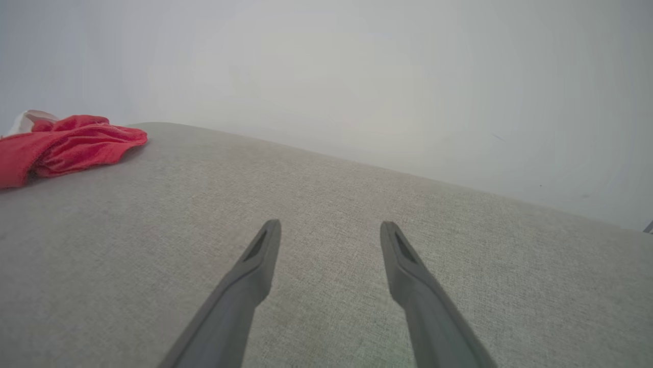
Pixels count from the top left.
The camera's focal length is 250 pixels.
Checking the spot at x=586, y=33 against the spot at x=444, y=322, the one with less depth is the spot at x=444, y=322.
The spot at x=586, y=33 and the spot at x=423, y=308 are 0.42 m apart.
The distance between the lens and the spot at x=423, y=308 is 0.07 m.
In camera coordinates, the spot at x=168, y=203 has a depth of 0.25 m.
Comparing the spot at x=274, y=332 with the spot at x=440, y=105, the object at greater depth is the spot at x=440, y=105.
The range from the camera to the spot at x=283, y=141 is 0.56 m.
